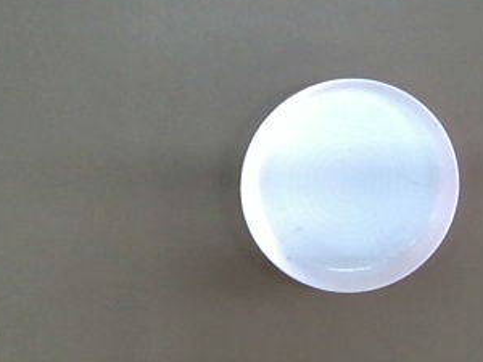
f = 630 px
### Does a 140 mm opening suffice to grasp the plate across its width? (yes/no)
No

